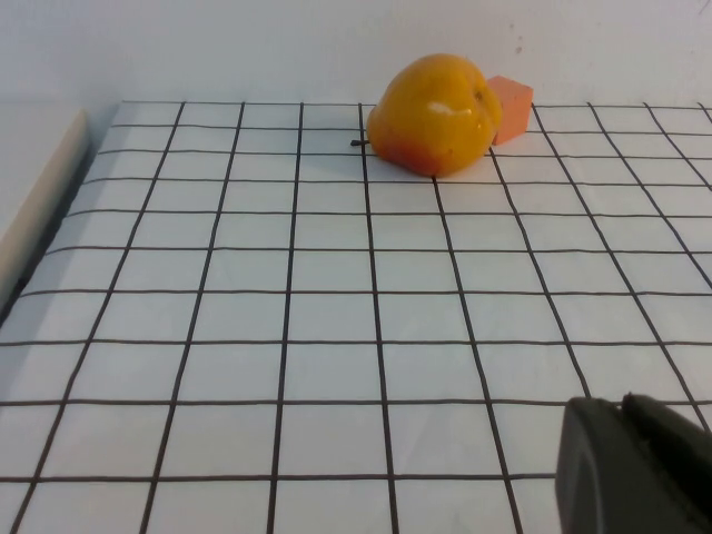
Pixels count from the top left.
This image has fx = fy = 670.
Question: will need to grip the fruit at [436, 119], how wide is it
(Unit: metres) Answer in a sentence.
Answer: To fit around the fruit at [436, 119], the fingers should spread 0.075 metres.

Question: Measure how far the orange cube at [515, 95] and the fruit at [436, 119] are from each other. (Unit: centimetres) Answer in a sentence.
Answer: Between the orange cube at [515, 95] and the fruit at [436, 119], the distance is 9.4 centimetres.

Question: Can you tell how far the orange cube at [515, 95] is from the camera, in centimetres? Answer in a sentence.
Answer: In this image, the depth of the orange cube at [515, 95] is roughly 48.2 centimetres.

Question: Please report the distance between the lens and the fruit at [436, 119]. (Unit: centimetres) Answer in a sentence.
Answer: The estimated depth of the fruit at [436, 119] from the camera is 42.0 centimetres.

